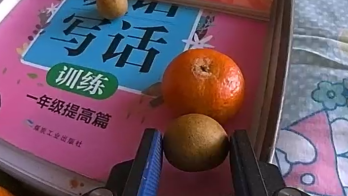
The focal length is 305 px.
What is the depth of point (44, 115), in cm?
16.2
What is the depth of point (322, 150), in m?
0.151
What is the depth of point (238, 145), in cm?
10.7
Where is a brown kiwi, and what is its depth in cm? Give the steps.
Pixel: (196, 143)
Edge pixels: (196, 113), (196, 172)
Size in pixels = 172 - 113 = 59 px
Physical size ≈ 2.4 cm
Distance = focal length · physical size / size in pixels = 305 · 2.4 / 59 = 12.4 cm
